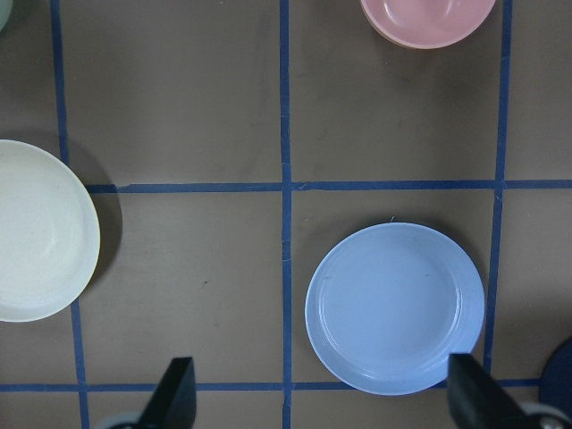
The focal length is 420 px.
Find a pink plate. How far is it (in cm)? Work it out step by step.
Position in the image: (422, 24)
Edge pixels: (371, 24), (480, 24)
Apparent span = 480 − 371 = 109 px
True span ≈ 10.4 cm
Depth = focal length × true span / apparent span = 420 × 10.4 / 109 = 40.1 cm
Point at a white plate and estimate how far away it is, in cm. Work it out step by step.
Position in the image: (48, 218)
Edge pixels: (50, 155), (50, 315)
Apparent span = 315 − 155 = 160 px
True span ≈ 17.8 cm
Depth = focal length × true span / apparent span = 420 × 17.8 / 160 = 46.7 cm
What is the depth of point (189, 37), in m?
0.441
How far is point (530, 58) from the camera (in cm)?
44.5
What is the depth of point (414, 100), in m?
0.451
